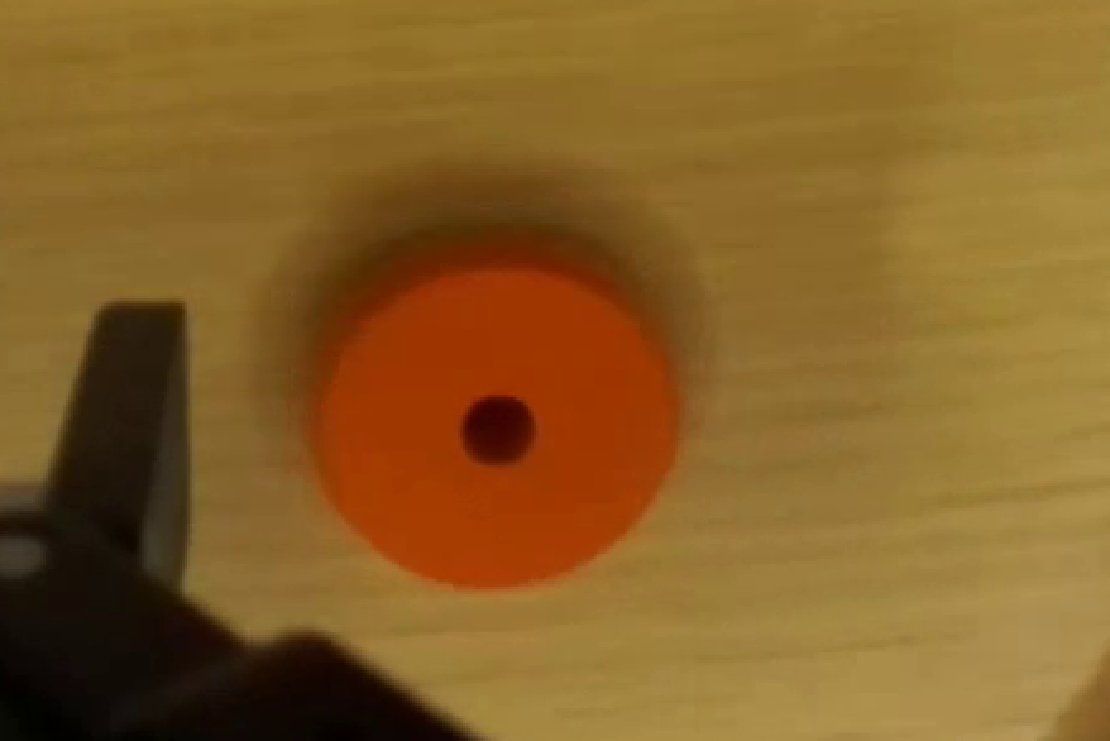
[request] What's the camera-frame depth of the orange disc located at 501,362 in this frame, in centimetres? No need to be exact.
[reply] The depth is 18 centimetres.
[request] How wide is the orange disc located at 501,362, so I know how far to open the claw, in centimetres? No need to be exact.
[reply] My estimate is 4 centimetres.
